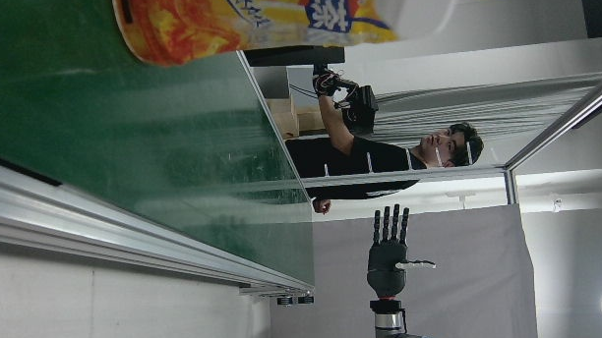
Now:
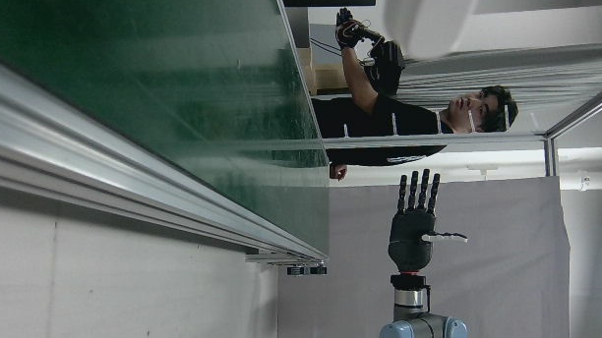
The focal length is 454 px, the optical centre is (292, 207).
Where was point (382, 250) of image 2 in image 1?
[362, 278]
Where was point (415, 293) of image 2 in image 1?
[393, 316]
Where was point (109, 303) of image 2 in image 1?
[131, 333]
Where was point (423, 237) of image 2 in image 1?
[397, 265]
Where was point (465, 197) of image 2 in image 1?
[437, 227]
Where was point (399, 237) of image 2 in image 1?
[376, 266]
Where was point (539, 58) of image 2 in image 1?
[502, 93]
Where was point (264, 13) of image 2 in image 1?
[246, 109]
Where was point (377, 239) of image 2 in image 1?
[359, 268]
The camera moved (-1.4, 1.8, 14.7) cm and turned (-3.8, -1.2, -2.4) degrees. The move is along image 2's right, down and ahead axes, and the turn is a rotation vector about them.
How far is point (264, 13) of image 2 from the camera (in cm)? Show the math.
In image 1: (246, 109)
Lens distortion: small
Corrected for the turn = (246, 109) rotated by (3.8, 1.2, 2.4) degrees = (260, 76)
Disparity in y = 76 − 13 = 63 px
Pixels from centre = 76 − 207 = -131 px
Depth = (focal length × move down − pixels from centre × move ahead) / disparity = (454 × 1.8 − (-131) × 14.7) / 63 = (817.2 − (-1925.7)) / 63 = 2742.9 / 63 = 43.5 cm
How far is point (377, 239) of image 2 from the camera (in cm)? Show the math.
In image 1: (359, 268)
Lens distortion: small
Corrected for the turn = (359, 268) rotated by (3.8, 1.2, 2.4) degrees = (366, 241)
Disparity in x = 366 − 377 = -11 px
Pixels from centre = 366 − 292 = 74 px
Depth = (focal length × move right − pixels from centre × move ahead) / disparity = (454 × (-1.4) − 74 × 14.7) / (-11) = (-635.6 − 1087.8) / (-11) = -1723.4 / (-11) = 156.7 cm
